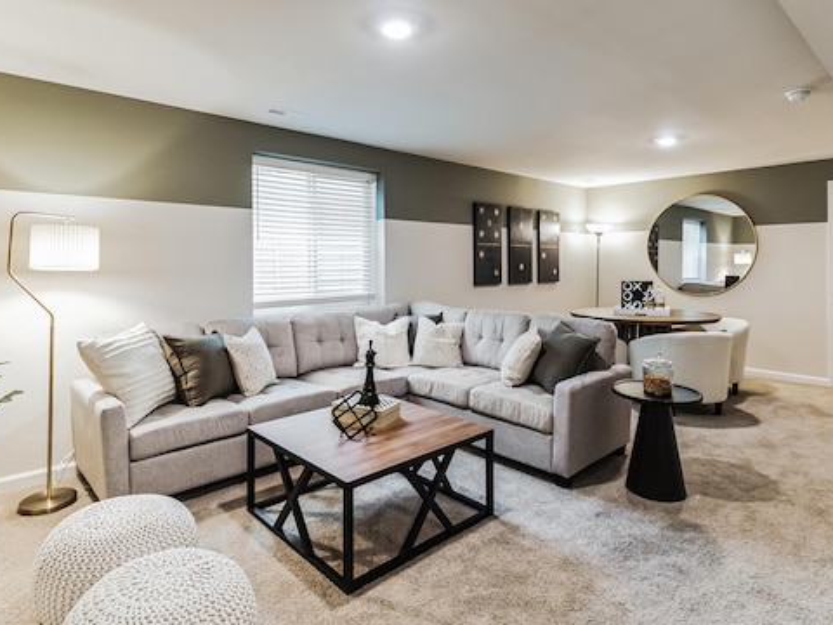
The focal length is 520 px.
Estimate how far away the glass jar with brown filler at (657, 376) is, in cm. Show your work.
Edge pixels: (658, 355), (658, 397)
Real size ≈ 22.6 cm
Size in pixels = 397 - 355 = 42 px
Distance = focal length · real size / size in pixels = 520 · 22.6 / 42 = 279.8 cm
